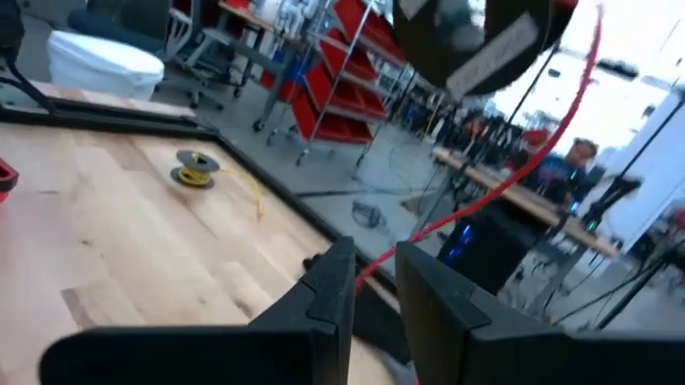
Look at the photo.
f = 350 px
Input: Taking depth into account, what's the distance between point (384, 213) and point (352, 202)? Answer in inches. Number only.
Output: 12.9
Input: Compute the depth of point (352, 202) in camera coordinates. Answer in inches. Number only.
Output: 118.5
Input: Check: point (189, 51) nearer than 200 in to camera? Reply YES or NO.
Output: YES.
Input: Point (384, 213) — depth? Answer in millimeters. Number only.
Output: 3121
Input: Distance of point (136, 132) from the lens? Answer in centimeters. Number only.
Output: 60.4
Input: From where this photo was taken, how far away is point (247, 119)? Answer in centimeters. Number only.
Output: 375.9
